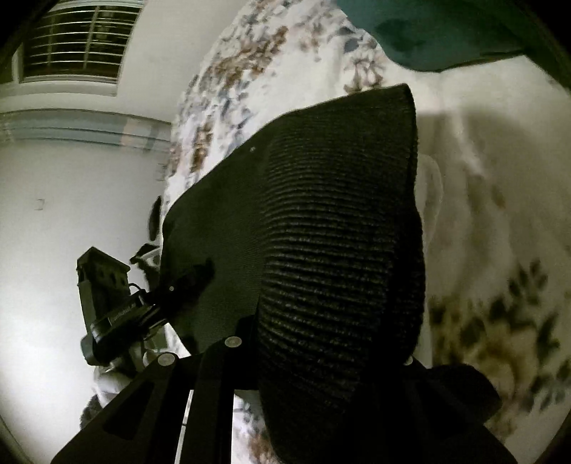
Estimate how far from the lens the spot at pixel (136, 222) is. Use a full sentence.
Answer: The camera sees the spot at pixel (136, 222) at a depth of 5.1 feet.
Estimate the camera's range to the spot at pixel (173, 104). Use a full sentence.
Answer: Seen from the camera, the spot at pixel (173, 104) lies at a depth of 3.8 feet.
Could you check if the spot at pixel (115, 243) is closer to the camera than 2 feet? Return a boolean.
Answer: False
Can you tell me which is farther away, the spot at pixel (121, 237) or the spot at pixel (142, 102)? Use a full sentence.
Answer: Of the spot at pixel (121, 237) and the spot at pixel (142, 102), the camera is farther from the spot at pixel (121, 237).
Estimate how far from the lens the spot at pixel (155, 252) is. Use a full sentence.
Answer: The spot at pixel (155, 252) is at a depth of 4.3 feet.
